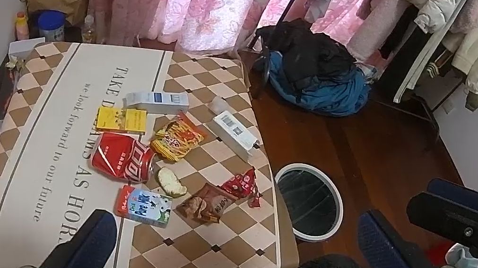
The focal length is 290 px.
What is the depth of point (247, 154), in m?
0.587
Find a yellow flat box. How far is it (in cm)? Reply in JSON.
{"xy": [121, 119], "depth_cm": 54.4}
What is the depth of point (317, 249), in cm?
100.5
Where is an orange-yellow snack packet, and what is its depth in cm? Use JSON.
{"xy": [177, 141], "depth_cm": 55.7}
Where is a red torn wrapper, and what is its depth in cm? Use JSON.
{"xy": [242, 185], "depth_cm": 52.8}
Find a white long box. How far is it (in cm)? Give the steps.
Pixel: (237, 133)
Endpoints: (215, 116), (253, 152)
Size in pixels = sqrt((253 - 215)**2 + (152 - 116)**2) = 52 px
Physical size ~ 11.0 cm
Distance from the camera = focal length * physical size / size in pixels = 290 * 11.0 / 52 = 61.3 cm
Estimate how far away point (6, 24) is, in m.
0.855
